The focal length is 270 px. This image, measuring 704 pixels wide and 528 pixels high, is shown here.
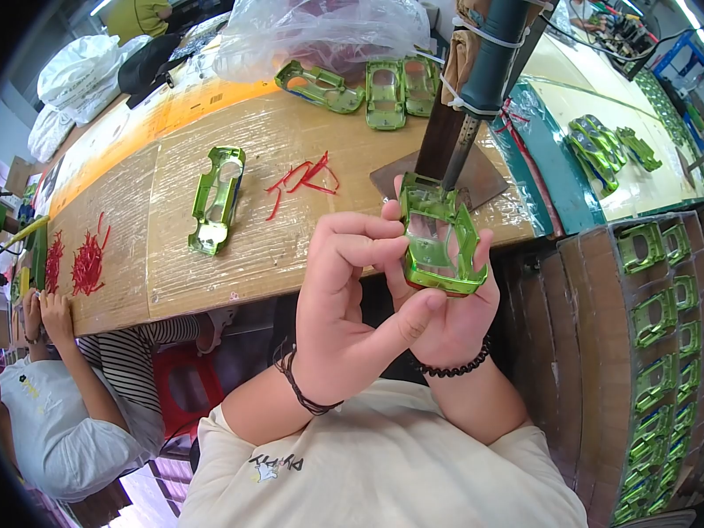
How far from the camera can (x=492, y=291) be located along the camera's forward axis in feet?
0.61

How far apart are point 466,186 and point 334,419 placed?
0.32m

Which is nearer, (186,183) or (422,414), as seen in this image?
(422,414)

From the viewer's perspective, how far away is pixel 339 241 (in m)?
0.15

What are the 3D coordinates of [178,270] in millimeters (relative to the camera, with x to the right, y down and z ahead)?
(-228, 7, 302)

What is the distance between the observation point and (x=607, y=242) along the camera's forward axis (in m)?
0.18

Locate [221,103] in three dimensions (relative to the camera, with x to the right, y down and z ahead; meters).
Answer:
(-0.227, -0.271, 0.363)

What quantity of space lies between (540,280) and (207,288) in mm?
442

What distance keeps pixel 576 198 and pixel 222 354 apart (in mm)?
1265

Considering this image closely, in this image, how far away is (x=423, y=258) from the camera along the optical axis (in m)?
0.20

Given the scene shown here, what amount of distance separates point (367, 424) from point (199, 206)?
0.34 metres

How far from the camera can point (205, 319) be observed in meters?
0.84

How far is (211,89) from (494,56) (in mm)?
484

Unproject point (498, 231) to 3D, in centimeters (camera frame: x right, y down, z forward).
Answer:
(17.4, -4.1, 28.9)

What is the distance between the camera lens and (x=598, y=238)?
0.632 ft

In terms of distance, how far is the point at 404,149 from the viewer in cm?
32.1

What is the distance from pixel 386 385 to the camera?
0.40 metres

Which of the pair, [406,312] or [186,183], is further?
[186,183]

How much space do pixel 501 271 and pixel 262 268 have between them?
0.39 metres

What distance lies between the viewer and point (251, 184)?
1.063 ft

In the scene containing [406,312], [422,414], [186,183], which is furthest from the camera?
[186,183]

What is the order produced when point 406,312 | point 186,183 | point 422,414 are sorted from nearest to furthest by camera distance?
point 406,312 → point 422,414 → point 186,183
